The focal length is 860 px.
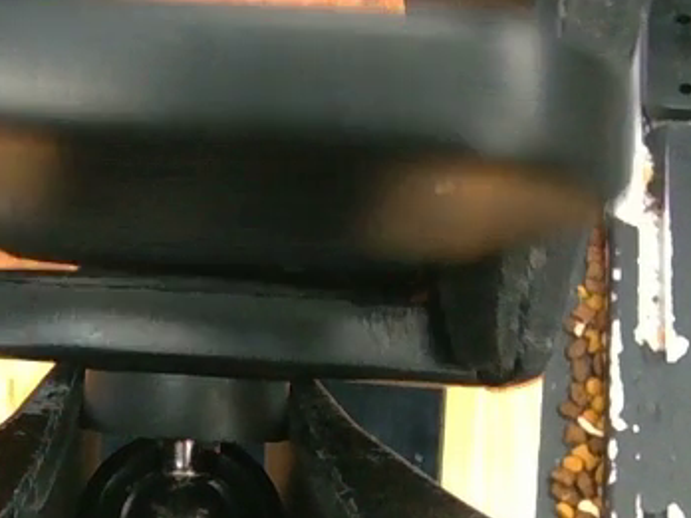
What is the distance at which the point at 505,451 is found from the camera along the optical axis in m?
0.318

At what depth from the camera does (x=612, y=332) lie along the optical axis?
340 mm

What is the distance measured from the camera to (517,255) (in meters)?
0.084

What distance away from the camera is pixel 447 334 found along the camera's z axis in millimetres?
104

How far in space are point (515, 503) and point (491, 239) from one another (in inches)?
9.64

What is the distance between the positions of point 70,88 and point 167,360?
53 millimetres

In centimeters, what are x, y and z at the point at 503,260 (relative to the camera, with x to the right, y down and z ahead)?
(1.5, 0.0, 8.5)

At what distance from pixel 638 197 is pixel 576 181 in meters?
0.315

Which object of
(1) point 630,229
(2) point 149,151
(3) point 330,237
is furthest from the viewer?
(1) point 630,229

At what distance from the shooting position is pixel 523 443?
321mm

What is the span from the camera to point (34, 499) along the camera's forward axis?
82mm

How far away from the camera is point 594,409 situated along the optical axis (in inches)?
13.35

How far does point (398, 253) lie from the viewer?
9.2cm

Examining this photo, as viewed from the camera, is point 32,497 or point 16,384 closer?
point 32,497

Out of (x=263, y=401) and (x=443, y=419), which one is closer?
(x=263, y=401)

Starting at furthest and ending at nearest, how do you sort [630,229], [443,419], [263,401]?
[630,229], [443,419], [263,401]

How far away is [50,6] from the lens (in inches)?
2.31

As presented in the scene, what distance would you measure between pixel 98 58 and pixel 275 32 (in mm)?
13

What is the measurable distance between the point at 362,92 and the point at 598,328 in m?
0.312

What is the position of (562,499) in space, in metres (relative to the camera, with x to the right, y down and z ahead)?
(0.075, 0.086, 0.321)

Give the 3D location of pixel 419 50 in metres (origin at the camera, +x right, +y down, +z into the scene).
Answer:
(0.005, -0.015, 0.063)

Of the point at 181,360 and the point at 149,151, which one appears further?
the point at 181,360
